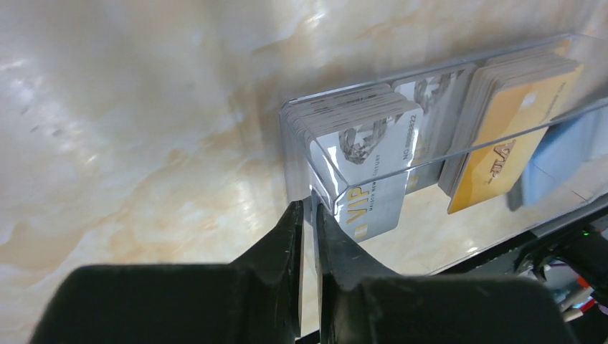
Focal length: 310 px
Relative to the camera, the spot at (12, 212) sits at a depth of 4.9 inches.
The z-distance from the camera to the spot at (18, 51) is 3.7 inches.
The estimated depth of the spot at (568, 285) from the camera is 27.2 inches.
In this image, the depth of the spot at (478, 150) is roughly 6.5 inches.
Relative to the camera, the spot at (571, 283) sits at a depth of 27.3 inches.
